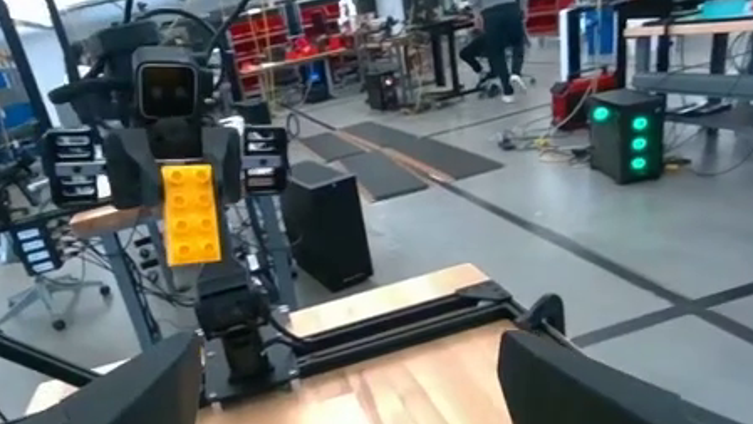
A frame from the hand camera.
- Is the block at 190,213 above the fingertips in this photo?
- Yes.
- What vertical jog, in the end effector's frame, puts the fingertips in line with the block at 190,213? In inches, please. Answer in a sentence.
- For the arm to point straight at the block at 190,213, its up/down shift in the end effector's frame is 1.6 inches down.
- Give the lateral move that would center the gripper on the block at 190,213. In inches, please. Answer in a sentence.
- Compared with the fingertips, the block at 190,213 sits off to the side by 3.4 inches left.
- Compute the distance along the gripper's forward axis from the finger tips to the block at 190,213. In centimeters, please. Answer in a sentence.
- The approach-axis offset between the TCP and the block at 190,213 is 26.0 centimeters.
